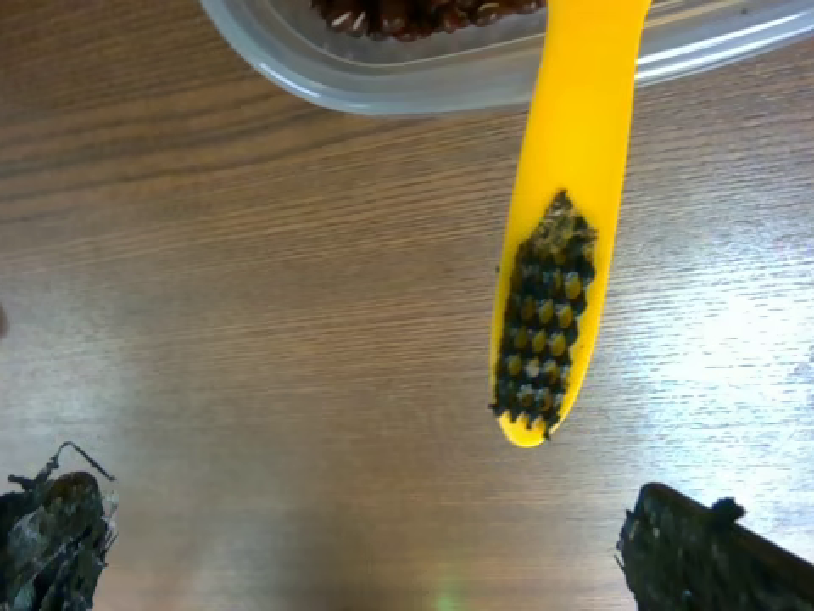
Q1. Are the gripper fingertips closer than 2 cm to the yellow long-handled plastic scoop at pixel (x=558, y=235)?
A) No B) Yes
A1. A)

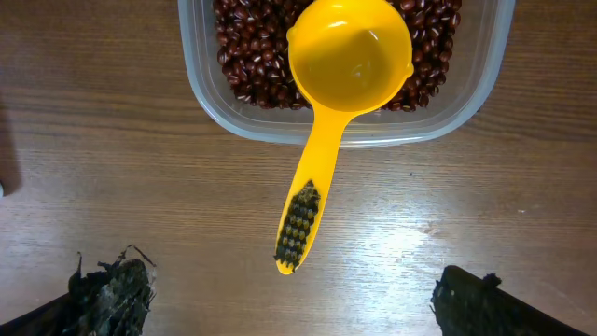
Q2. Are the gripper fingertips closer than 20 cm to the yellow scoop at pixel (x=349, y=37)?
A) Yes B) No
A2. A)

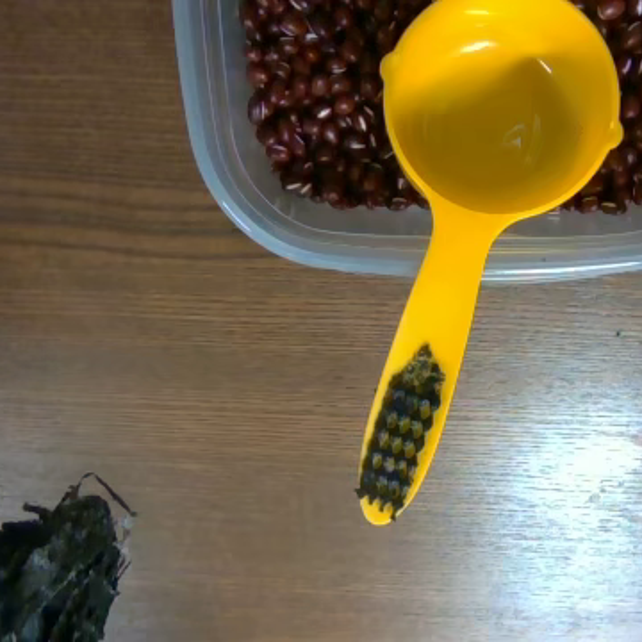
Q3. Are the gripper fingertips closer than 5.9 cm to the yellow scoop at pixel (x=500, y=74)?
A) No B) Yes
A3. A)

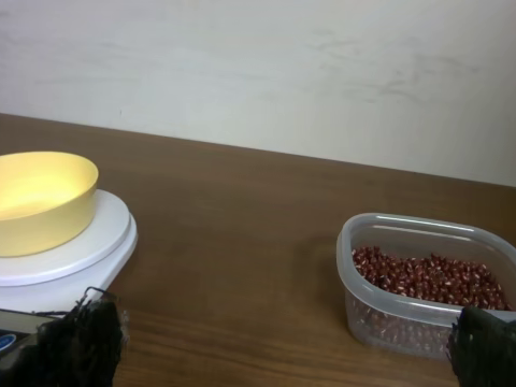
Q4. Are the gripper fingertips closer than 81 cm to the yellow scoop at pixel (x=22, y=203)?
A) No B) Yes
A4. B)

